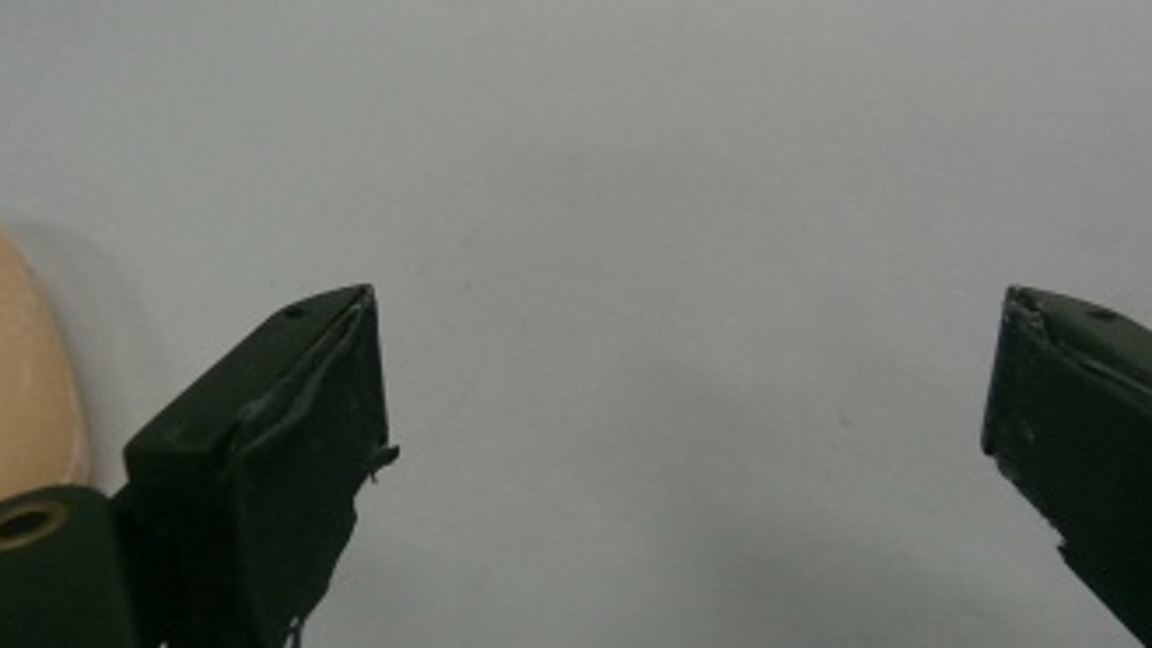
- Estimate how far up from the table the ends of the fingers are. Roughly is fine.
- 0.05 m
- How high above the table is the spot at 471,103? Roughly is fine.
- 0.00 m
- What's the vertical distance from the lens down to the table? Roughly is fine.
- 0.14 m
